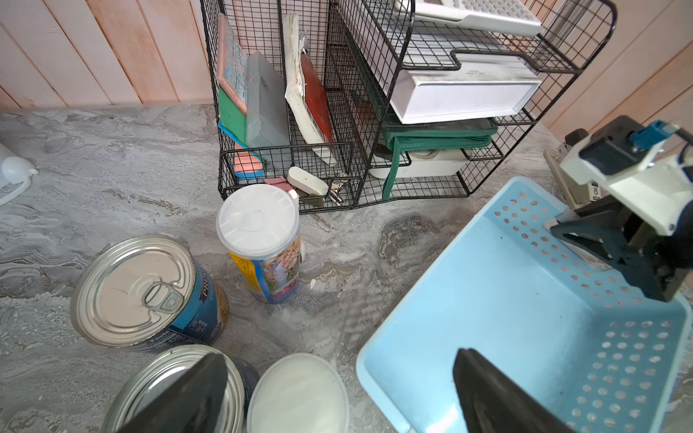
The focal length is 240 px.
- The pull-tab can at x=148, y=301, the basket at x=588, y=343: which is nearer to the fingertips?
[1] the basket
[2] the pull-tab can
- [2] the pull-tab can
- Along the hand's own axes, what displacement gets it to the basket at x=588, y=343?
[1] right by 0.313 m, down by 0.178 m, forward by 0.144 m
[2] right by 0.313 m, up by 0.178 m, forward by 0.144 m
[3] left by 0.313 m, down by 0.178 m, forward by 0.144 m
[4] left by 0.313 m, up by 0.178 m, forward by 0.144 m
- [1] right by 0.313 m, down by 0.178 m, forward by 0.144 m
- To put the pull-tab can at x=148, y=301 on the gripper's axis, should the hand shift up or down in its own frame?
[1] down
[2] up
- [1] down
